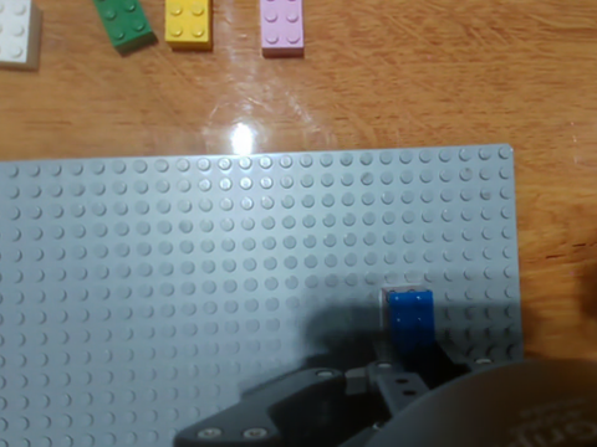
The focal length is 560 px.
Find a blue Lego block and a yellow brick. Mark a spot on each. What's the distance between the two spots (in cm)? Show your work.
Blue Lego block: at (411, 303), depth ~ 20.9 cm
Yellow brick: at (189, 37), depth ~ 21.2 cm
Difference in the image plane ~ 13.0 cm
Depth difference = 21.2 - 20.9 = 0.3 cm
Straight-line distance = sqrt(difference in the image plane**2 + depth difference**2) = sqrt(13.0**2 + 0.3**2) = 13.0 cm
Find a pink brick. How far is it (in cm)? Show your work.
Position in the image: (286, 45)
Edges: (261, 28), (302, 28)
Size in pixels = 302 - 261 = 41 px
Real size ~ 1.6 cm
Depth = focal length * real size / size in pixels = 560 * 1.6 / 41 = 21.9 cm
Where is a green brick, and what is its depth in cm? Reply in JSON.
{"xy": [126, 22], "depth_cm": 21.2}
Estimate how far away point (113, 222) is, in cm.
21.7
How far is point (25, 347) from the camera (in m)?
0.21
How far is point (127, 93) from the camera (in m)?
0.22
